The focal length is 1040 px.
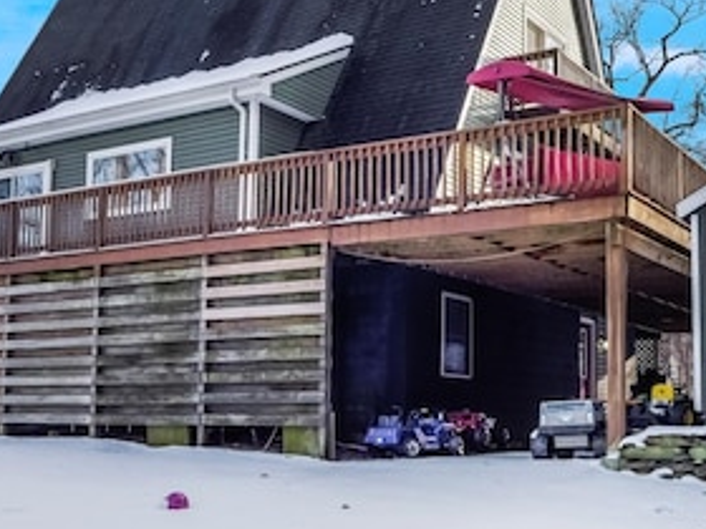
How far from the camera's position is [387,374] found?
12.9m

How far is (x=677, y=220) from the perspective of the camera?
38.1 feet

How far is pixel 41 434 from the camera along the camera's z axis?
1386 cm

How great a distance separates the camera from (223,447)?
40.6ft

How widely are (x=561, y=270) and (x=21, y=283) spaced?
7259 millimetres

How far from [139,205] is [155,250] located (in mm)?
880

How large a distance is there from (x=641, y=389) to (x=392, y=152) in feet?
25.0

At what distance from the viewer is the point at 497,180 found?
1075cm

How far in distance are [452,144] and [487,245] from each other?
128 centimetres

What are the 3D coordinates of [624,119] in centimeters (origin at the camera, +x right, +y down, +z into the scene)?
(273, -146, 1031)

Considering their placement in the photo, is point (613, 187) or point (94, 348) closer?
point (613, 187)

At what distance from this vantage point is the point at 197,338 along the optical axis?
1245cm

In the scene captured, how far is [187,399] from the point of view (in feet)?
40.5

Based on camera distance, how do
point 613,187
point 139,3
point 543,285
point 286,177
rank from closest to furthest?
point 613,187 → point 286,177 → point 543,285 → point 139,3

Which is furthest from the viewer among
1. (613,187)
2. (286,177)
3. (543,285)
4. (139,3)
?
(139,3)

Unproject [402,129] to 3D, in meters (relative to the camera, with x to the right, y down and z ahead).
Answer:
(0.65, -1.78, 13.59)

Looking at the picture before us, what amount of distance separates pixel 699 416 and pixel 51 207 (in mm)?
8766

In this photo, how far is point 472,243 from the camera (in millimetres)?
11555

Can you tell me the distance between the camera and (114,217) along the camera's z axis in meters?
13.4

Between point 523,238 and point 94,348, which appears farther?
point 94,348

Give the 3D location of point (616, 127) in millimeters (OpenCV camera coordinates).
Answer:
(2710, -1414, 10538)

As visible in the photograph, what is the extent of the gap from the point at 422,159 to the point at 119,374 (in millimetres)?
4731
